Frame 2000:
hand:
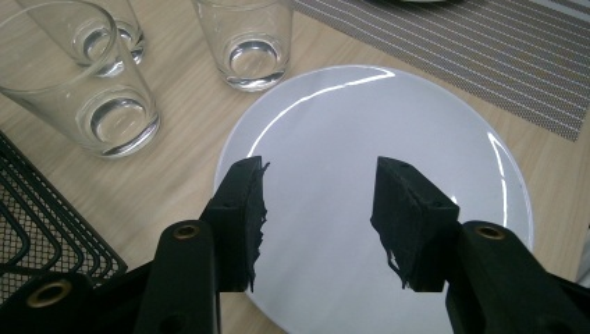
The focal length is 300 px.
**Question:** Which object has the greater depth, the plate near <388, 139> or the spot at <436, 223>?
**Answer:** The plate near <388, 139>.

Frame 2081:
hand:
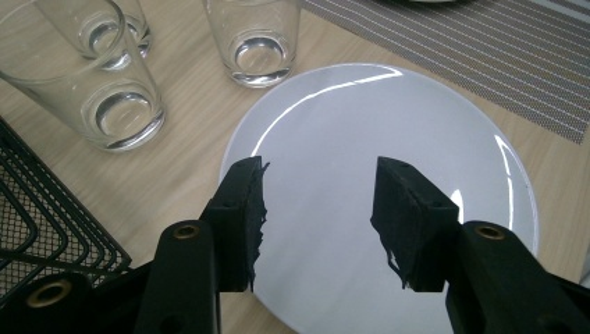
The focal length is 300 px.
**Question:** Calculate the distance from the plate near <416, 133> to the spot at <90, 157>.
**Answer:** 25.3 cm.

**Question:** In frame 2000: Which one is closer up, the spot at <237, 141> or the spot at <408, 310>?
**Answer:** The spot at <408, 310>.

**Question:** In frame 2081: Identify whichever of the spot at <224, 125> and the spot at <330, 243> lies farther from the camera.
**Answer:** The spot at <224, 125>.

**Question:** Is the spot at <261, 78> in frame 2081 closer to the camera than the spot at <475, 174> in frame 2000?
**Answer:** Nope.

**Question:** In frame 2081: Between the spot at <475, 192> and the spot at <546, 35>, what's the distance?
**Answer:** 20.4 cm.

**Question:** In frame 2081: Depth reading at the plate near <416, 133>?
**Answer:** 23.5 cm.

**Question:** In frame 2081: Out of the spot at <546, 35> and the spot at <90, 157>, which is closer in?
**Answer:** The spot at <90, 157>.

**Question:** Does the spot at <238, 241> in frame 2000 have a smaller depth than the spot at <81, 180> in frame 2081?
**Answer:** Yep.

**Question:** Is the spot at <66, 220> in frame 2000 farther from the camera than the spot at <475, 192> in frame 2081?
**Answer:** Nope.

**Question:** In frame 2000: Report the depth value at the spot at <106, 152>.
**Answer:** 22.1 cm.

